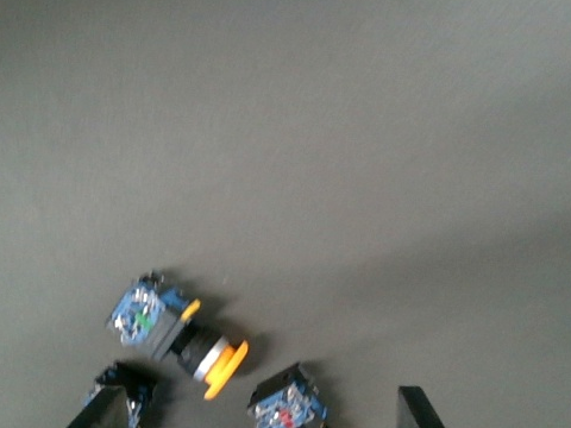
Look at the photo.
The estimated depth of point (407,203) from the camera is 26 centimetres.
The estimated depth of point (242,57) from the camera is 26 centimetres.
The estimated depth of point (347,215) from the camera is 27 centimetres.
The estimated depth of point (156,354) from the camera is 26 centimetres.
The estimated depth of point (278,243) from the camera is 27 centimetres.
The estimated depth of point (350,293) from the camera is 27 centimetres.
